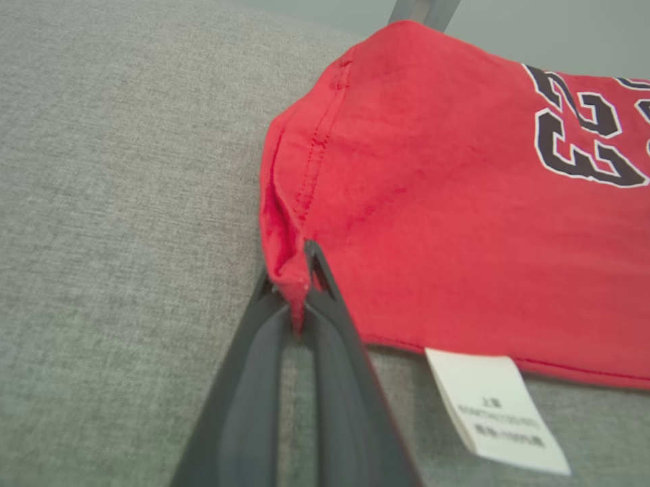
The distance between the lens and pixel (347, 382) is 6.5cm.
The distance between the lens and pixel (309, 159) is 12.9cm.
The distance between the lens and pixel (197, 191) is 11.7cm.
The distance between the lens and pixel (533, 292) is 12.8cm.
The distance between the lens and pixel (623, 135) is 21.4cm.
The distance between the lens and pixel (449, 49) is 18.4cm.
